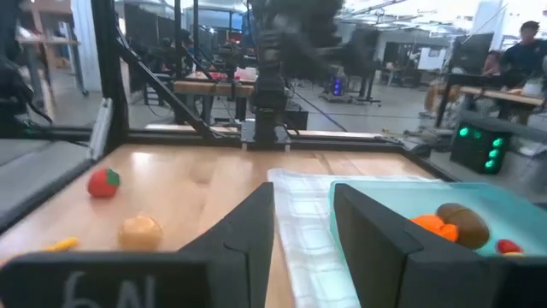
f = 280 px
### how much left or right till im lined up with the tub at pixel (x=504, y=210)
Answer in m. Tell me briefly.
Should be 0.315 m right.

### How far is it, along the gripper's heading, from the fingertips to the tub at pixel (x=504, y=210)? Answer in m. Tell me briefly.
Something like 0.236 m.

### Would the jaws have to travel up or down in the wrist-cam image to be aimed directly at the tub at pixel (x=504, y=210)? Tell me briefly.
Camera frame says down.

